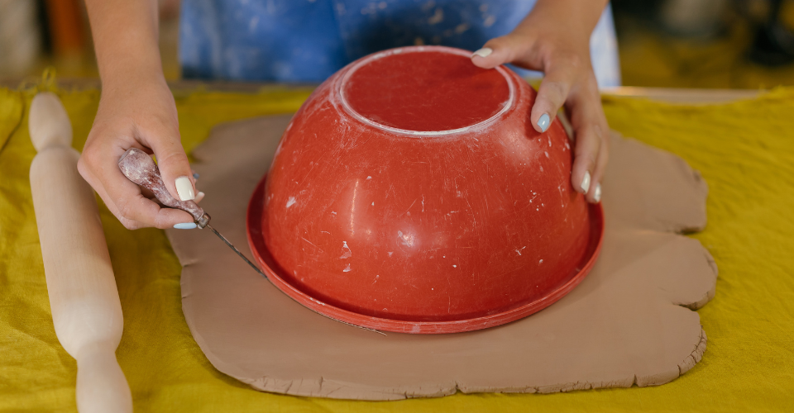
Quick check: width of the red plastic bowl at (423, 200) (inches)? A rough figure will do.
~10 inches.
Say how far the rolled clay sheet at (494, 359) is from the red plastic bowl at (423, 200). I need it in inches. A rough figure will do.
~5 inches.
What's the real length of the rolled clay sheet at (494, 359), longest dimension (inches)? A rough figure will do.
~16 inches.
